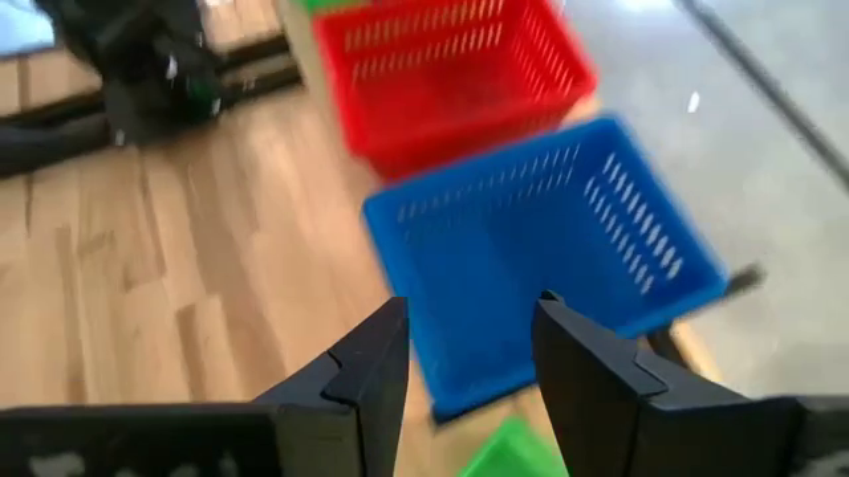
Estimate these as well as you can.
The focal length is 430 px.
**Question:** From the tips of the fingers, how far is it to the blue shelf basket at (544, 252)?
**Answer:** roughly 17.9 cm

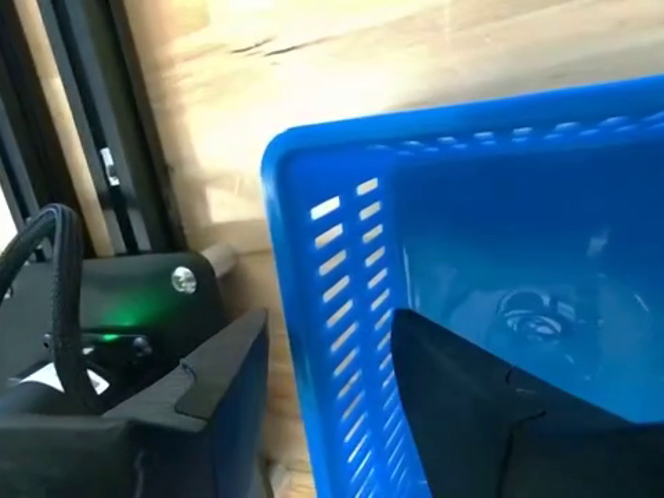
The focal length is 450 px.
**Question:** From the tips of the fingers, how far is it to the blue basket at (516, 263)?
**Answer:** roughly 6.1 cm

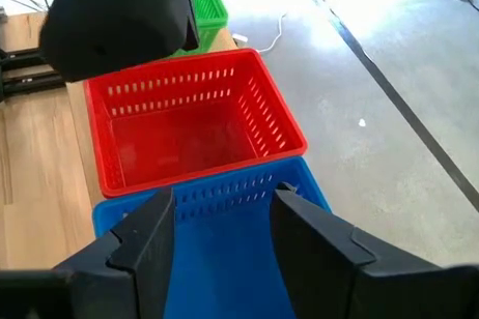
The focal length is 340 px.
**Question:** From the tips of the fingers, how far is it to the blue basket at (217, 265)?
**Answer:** roughly 17.5 cm

